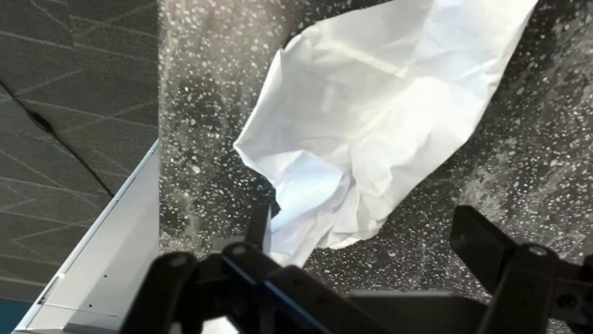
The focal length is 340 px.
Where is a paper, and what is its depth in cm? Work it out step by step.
Pixel: (367, 50)
Endpoints: (303, 31), (440, 164)
Size in the image = √((440 - 303)² + (164 - 31)²) = 191 px
Real size ≈ 9.0 cm
Distance = focal length · real size / size in the image = 340 · 9.0 / 191 = 16.0 cm
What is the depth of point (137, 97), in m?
1.110
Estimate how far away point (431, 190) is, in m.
0.220
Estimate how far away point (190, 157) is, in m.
0.211
